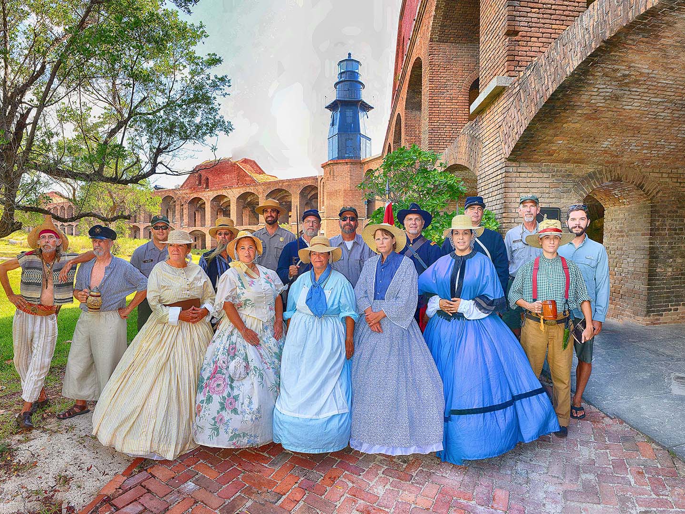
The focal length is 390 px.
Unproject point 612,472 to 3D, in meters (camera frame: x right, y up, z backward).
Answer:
(1.93, -1.54, -2.89)

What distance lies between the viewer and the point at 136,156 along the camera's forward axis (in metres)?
6.74

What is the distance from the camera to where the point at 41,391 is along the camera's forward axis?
3711 mm

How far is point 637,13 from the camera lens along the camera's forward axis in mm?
3681

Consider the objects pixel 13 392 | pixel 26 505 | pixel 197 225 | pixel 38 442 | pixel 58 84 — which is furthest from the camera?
pixel 197 225

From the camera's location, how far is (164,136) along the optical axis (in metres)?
6.88

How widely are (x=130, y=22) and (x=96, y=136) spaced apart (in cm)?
225

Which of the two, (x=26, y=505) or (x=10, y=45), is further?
(x=10, y=45)

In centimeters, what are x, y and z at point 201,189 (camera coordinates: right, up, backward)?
(-1316, 625, -3575)

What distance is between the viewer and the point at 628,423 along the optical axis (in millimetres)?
3547

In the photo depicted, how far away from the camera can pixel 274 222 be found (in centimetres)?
504

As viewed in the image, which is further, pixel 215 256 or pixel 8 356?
pixel 8 356

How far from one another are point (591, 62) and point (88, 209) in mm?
8821

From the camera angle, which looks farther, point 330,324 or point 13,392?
point 13,392

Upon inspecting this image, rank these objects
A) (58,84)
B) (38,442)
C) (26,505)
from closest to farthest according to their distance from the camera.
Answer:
1. (26,505)
2. (38,442)
3. (58,84)

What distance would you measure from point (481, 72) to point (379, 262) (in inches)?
194

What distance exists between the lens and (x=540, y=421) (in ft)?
10.1

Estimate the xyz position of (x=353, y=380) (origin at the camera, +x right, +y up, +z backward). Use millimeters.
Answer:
(80, -977, -3105)

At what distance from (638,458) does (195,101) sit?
7620 millimetres

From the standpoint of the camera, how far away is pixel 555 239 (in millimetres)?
3419

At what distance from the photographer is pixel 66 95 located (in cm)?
574

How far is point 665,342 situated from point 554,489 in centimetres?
477

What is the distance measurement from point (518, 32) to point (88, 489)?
7094 mm
